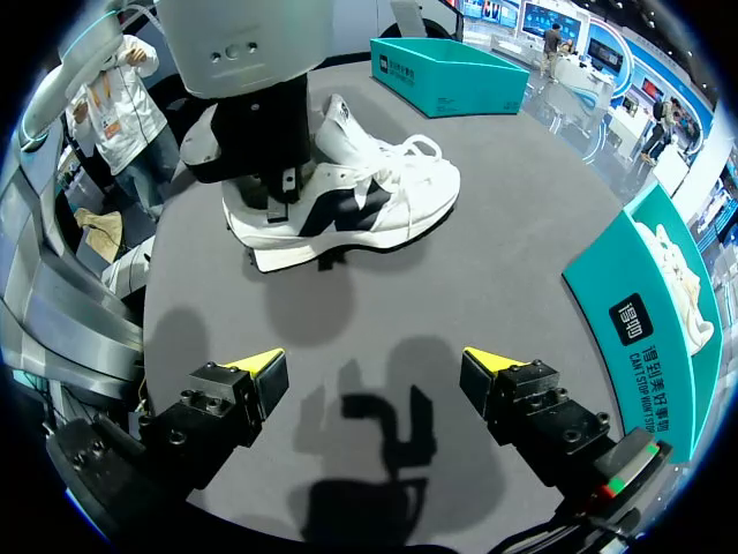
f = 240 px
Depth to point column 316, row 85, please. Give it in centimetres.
Approximately 60.9 centimeters

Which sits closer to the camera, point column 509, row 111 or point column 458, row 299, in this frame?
Point column 458, row 299

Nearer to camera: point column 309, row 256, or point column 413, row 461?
Point column 413, row 461

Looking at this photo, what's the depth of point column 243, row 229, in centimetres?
Approximately 22.2 centimeters

